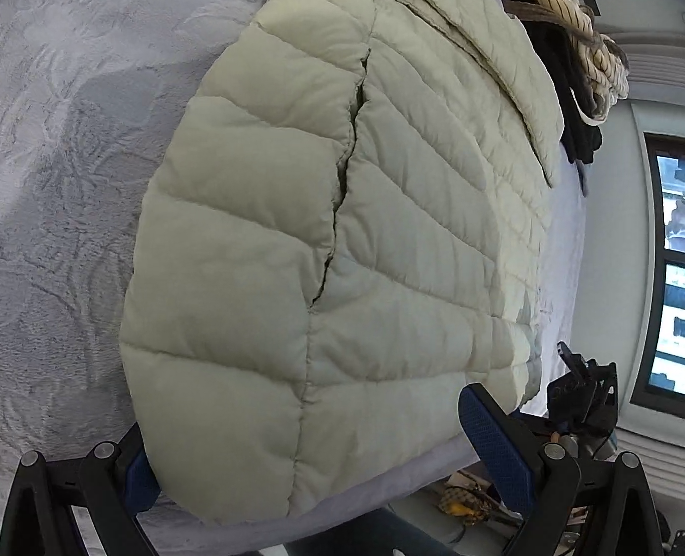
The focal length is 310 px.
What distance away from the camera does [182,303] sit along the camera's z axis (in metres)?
0.068

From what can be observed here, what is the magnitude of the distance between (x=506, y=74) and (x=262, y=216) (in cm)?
27.0

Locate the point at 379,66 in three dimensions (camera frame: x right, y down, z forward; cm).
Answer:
(1.7, -9.5, 11.4)

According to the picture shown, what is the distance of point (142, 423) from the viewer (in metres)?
0.060

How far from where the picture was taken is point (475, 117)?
18.3 centimetres

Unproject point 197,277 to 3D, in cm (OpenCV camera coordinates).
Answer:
(-3.6, 0.0, 7.0)

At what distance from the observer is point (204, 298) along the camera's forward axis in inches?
2.77

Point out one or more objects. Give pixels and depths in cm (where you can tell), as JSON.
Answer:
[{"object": "lilac plush bedspread", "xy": [36, 204]}, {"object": "cream quilted puffer jacket", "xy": [327, 234], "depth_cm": 9.1}]

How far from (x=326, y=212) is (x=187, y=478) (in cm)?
8.6

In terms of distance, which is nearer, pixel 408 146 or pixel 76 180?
pixel 76 180

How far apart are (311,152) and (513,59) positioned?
0.903ft

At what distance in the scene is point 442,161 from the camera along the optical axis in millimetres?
148

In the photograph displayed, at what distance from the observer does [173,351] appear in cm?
6.7

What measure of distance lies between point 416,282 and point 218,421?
97 mm

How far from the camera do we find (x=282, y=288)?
0.270 ft

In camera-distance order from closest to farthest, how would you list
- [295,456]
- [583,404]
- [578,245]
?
[295,456], [583,404], [578,245]

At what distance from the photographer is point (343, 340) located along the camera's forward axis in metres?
0.099

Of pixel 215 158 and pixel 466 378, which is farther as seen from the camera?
pixel 466 378
